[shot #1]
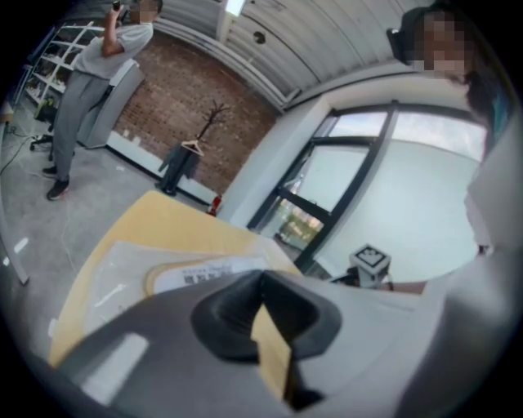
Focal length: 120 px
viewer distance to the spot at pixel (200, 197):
2.3 metres
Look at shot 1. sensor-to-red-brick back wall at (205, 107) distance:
1.7 metres
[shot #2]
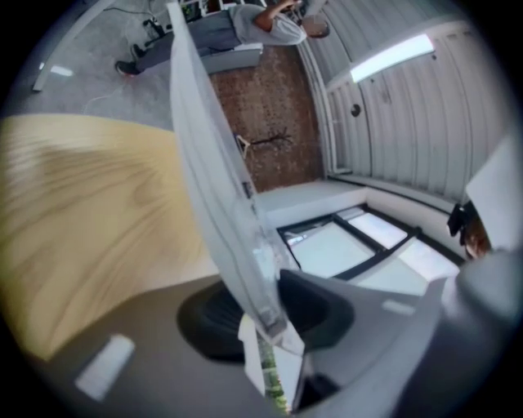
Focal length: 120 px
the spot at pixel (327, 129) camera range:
2.0 metres
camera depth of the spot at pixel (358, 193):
1.6 metres
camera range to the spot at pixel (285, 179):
2.5 metres
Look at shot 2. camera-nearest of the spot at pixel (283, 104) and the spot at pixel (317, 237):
the spot at pixel (317, 237)
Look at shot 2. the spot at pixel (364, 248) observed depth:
1.0 metres
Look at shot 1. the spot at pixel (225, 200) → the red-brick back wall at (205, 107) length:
1.8 metres
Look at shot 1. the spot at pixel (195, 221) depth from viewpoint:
0.4 metres
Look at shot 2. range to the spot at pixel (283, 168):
2.4 metres
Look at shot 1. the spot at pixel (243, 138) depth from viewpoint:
2.2 metres
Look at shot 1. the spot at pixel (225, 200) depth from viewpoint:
2.2 metres
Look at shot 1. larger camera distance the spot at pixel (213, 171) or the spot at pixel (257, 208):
the spot at pixel (213, 171)
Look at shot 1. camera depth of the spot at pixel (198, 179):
2.2 metres
